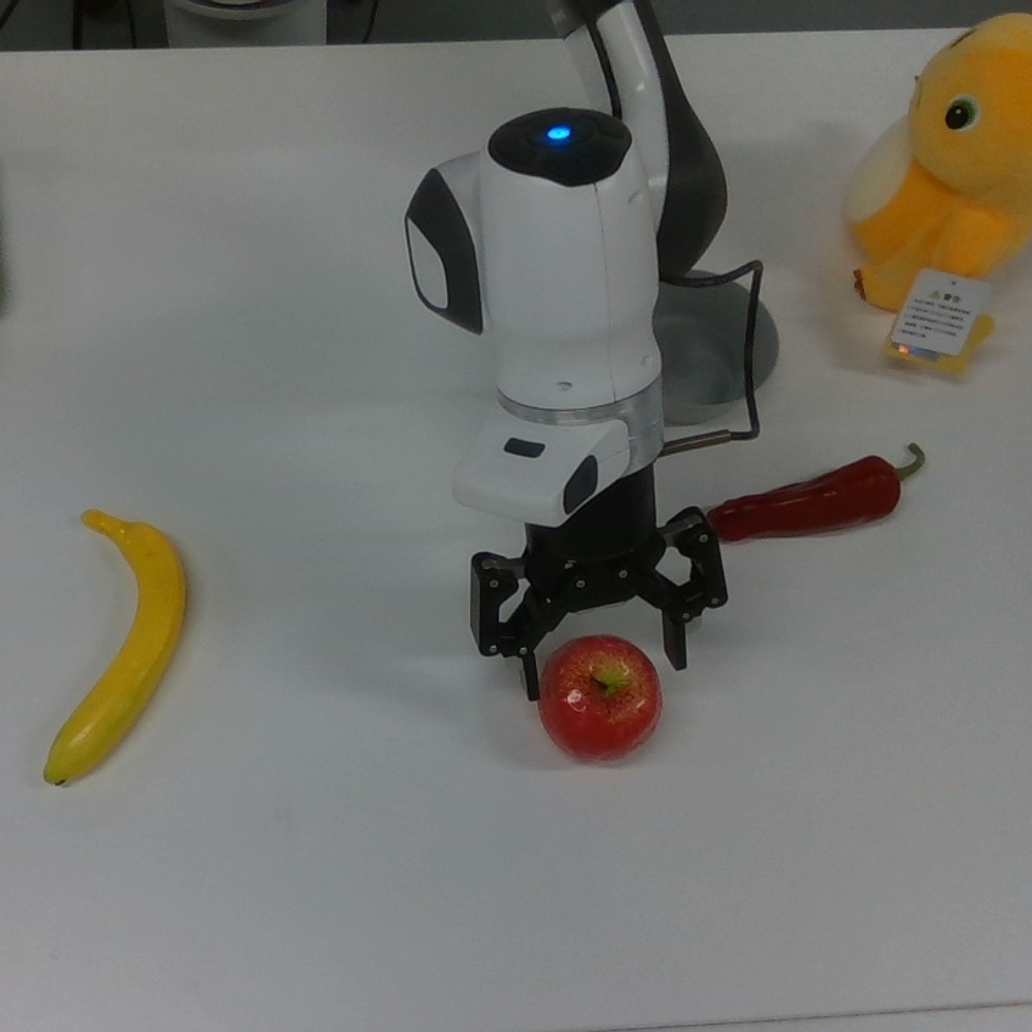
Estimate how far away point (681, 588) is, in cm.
78.3
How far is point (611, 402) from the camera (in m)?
0.652
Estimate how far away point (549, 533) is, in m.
0.715
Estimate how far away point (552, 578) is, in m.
0.746
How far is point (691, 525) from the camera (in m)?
0.748
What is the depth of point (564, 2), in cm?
72.3
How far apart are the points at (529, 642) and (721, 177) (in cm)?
28.9
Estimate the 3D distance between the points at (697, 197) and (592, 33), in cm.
10.9
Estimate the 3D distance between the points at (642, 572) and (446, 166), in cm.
25.9
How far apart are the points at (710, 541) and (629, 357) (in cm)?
15.2
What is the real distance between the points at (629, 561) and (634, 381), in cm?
13.5
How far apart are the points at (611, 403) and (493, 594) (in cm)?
14.8
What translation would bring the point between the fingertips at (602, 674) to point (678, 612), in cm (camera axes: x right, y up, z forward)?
3.9, 4.1, -3.5
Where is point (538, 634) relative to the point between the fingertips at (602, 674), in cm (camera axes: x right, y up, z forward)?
-4.7, 2.9, -3.9
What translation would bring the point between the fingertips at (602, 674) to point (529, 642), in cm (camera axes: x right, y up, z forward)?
-5.1, 2.4, -3.7
